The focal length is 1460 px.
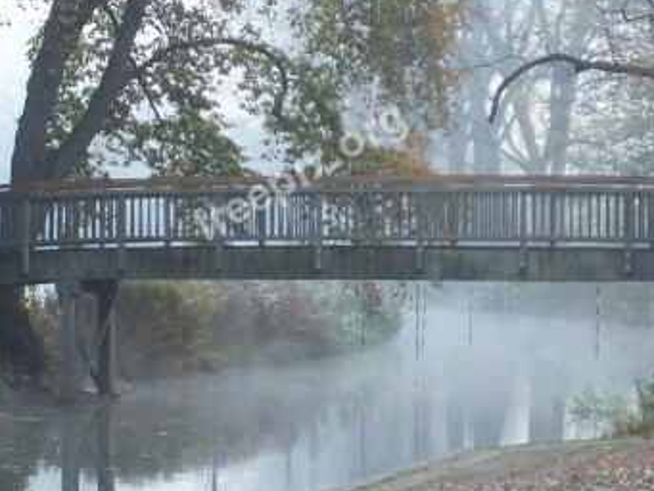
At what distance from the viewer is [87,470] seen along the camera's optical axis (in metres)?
19.3

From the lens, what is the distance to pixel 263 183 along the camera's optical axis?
79.5 feet

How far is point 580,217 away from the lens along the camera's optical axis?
2337cm

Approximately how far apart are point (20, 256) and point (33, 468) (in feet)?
22.8

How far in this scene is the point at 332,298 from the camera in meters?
38.2

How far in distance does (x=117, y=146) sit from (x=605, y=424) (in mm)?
11685

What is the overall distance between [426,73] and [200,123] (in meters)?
4.31

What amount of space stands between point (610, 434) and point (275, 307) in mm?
15704

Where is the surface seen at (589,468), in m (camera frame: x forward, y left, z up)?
(14.72, -2.66, -2.26)

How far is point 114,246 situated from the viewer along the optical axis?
24907mm

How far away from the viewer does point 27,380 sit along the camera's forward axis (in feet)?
88.2

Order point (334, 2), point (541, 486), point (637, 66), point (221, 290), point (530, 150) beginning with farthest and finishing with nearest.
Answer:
point (530, 150)
point (221, 290)
point (334, 2)
point (637, 66)
point (541, 486)

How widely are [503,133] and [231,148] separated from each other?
26.8m

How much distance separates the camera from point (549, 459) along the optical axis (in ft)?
55.5

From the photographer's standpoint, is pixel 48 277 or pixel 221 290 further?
pixel 221 290

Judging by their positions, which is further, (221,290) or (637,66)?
(221,290)

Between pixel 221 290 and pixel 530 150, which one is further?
pixel 530 150

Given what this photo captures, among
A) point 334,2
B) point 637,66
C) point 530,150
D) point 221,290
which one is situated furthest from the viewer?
point 530,150

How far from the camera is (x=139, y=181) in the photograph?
24444 millimetres

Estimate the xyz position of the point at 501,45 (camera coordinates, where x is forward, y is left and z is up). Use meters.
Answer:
(51.36, -6.17, 7.09)

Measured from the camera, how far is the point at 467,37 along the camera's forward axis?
54062 millimetres

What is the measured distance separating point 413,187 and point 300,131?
2768 mm

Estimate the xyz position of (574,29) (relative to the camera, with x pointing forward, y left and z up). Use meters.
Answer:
(50.01, -8.53, 7.43)
